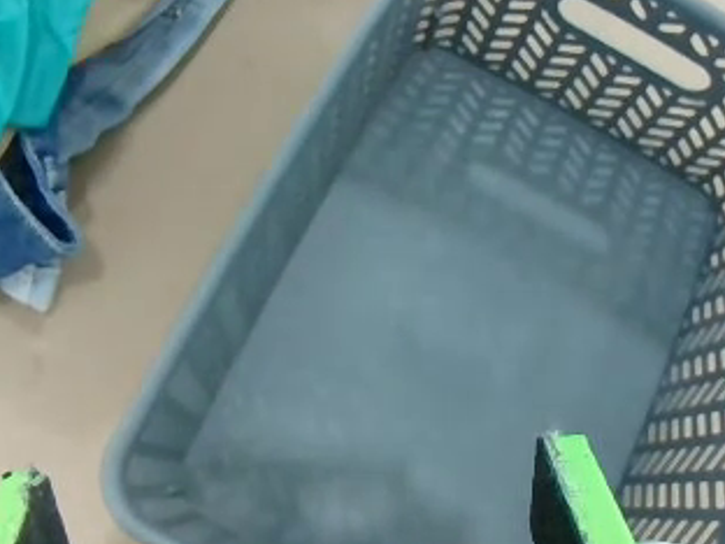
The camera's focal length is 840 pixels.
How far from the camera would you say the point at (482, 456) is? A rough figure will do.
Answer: Roughly 40 cm from the viewpoint.
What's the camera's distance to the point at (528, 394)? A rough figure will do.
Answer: About 41 cm from the camera.
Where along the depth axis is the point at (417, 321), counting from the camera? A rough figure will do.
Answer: It's about 42 cm away.
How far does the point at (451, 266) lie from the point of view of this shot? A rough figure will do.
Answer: About 43 cm.
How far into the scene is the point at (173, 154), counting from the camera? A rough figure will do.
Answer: Its depth is about 43 cm.
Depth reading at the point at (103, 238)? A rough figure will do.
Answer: It's about 41 cm away.
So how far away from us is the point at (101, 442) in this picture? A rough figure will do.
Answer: Roughly 39 cm from the viewpoint.
